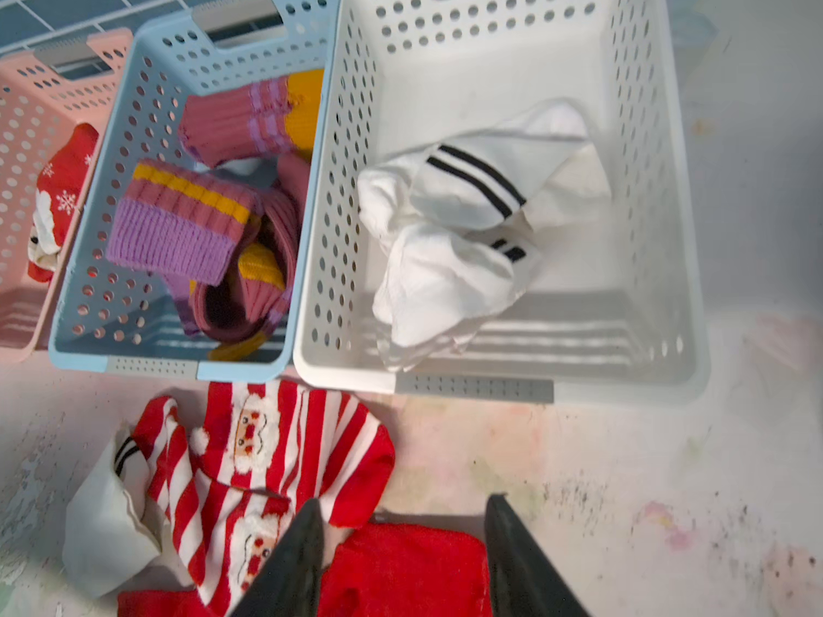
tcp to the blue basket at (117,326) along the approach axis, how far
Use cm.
21.6cm
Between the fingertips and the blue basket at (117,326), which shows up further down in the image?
the fingertips
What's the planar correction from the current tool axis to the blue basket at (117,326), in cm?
left 24.5cm; down 7.6cm
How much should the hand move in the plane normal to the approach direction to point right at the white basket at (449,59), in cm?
right 4.8cm; up 12.1cm
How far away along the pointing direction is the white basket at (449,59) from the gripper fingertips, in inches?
13.2in
